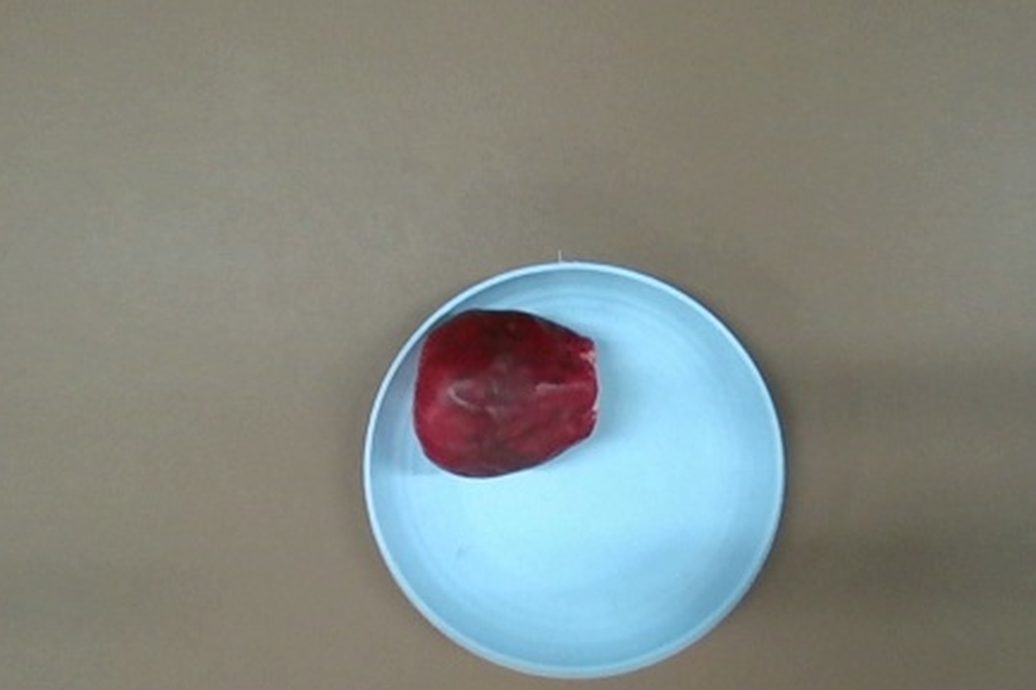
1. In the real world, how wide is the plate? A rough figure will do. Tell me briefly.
Approximately 8 inches.
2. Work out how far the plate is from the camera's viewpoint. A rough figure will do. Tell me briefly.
About 18 inches.
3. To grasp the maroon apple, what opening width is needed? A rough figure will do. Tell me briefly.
3 inches
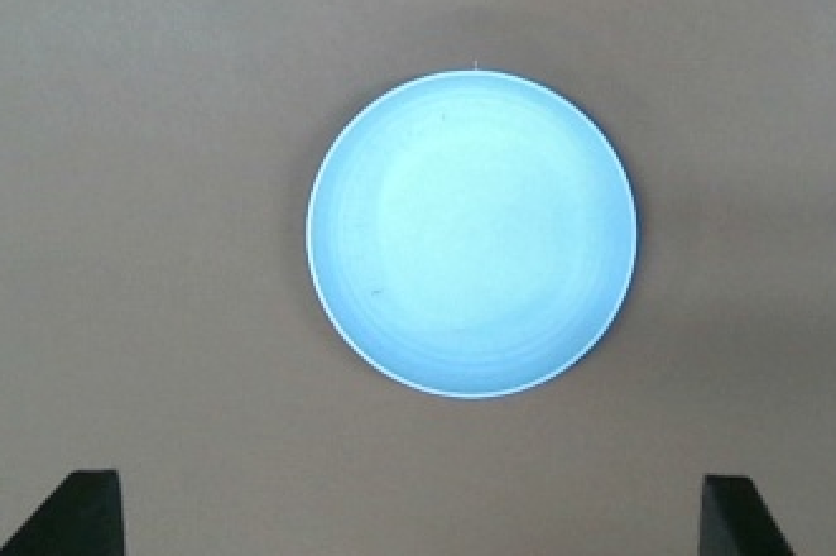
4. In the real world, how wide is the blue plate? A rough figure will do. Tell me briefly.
Approximately 8 inches.
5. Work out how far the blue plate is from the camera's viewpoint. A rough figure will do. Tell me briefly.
About 24 inches.
